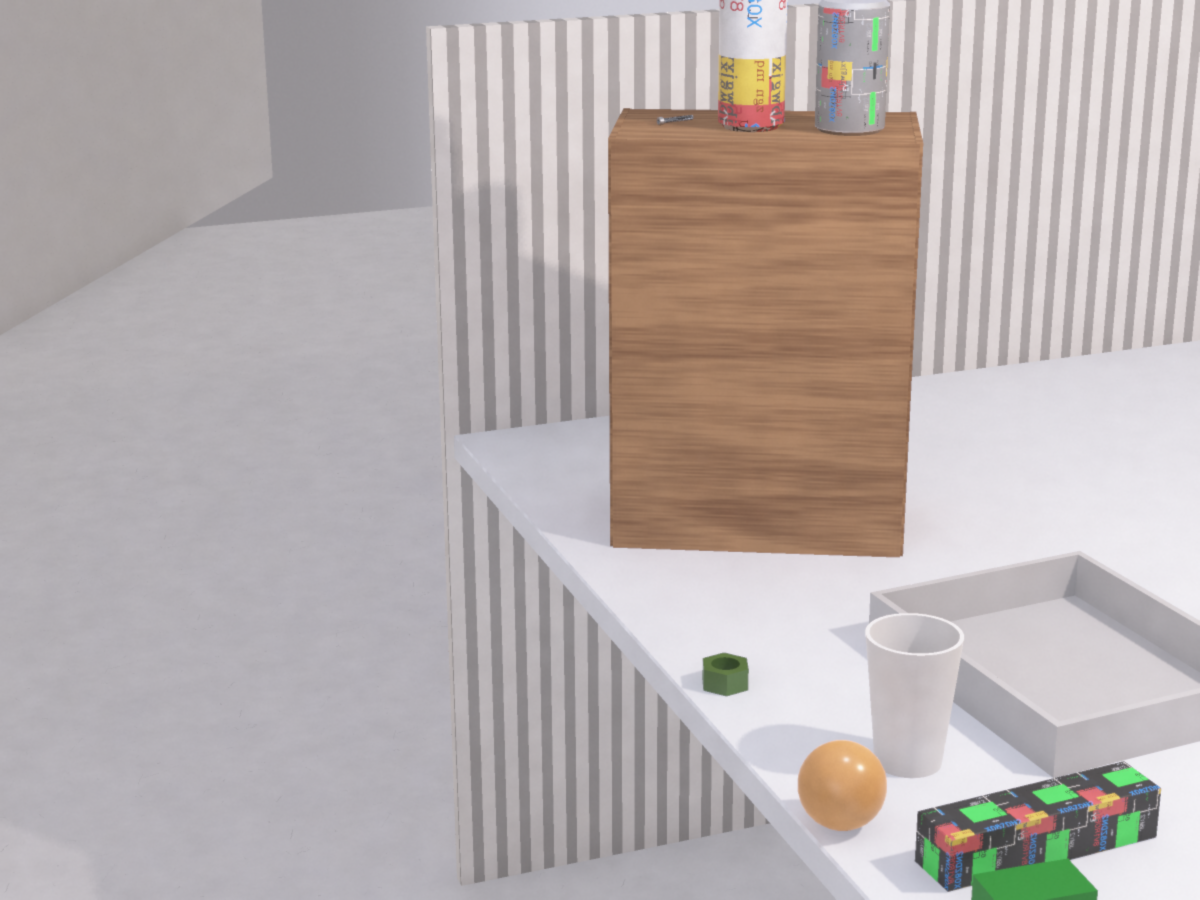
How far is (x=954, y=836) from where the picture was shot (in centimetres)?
140.8

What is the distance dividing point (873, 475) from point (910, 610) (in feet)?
0.616

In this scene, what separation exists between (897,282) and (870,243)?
46mm

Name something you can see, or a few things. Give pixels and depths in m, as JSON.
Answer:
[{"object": "can", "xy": [851, 66], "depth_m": 1.851}, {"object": "ball", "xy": [842, 785], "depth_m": 1.462}]

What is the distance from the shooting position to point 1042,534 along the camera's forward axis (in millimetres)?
2034

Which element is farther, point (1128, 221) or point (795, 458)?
point (1128, 221)

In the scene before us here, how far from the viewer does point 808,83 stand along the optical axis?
233.8 cm

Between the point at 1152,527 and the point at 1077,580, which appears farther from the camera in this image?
the point at 1152,527

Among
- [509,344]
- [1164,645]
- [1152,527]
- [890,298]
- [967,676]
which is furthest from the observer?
[509,344]

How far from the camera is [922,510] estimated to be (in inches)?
82.59

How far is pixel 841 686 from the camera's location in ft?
5.643

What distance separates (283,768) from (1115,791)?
1594 millimetres

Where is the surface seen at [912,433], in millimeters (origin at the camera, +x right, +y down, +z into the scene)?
(362, -19, 2322)

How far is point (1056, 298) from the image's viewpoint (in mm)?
2556

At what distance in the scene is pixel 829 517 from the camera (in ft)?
6.477

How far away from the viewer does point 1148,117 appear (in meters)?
2.516

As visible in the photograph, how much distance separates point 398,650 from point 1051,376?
1.173 m

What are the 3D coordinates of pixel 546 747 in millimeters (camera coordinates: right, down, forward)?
(-67, 372, 2508)
